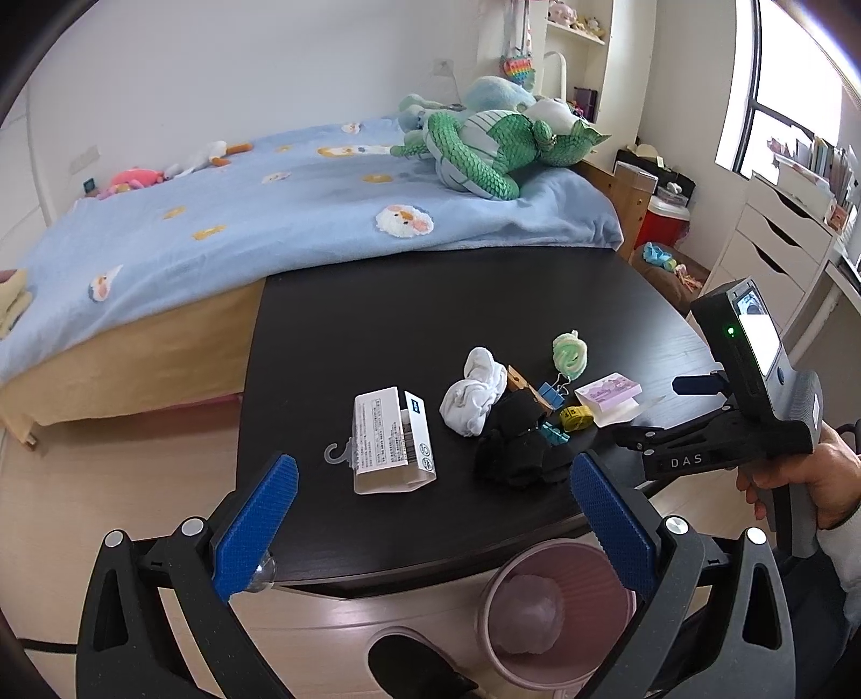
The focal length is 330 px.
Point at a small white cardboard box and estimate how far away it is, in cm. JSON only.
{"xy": [393, 457], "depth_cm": 20.4}
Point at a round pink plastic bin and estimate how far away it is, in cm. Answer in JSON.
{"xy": [599, 607], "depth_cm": 34.3}
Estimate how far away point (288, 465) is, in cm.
10.2
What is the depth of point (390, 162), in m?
0.769
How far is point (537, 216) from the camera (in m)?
0.487
